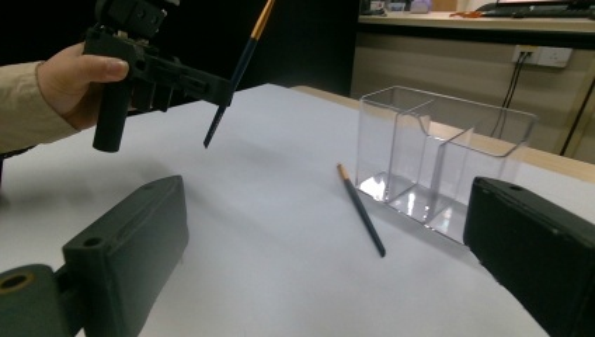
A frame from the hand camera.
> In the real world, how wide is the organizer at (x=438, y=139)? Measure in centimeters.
Around 13 cm
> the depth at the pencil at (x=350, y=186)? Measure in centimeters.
Around 33 cm
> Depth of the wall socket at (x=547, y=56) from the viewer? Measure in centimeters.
Around 114 cm
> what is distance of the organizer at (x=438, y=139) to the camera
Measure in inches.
Around 9 in
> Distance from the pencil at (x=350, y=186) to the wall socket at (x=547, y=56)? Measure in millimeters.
Around 1281 mm
